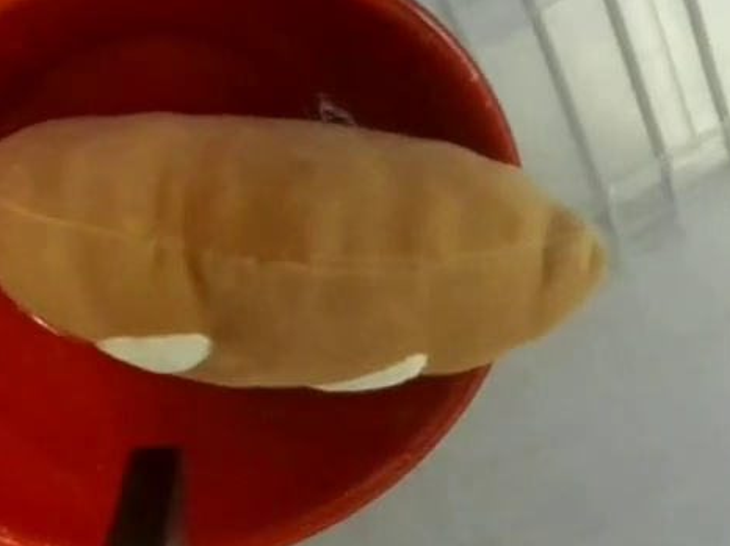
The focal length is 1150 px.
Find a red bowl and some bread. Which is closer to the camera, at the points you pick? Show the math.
Red bowl: at (216, 22), depth ≈ 25.4 cm
Bread: at (279, 254), depth ≈ 22.7 cm
Depths: 22.7 < 25.4
Closer to the camera: bread
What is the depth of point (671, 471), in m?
0.371
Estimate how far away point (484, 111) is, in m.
0.239
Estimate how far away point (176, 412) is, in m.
0.306
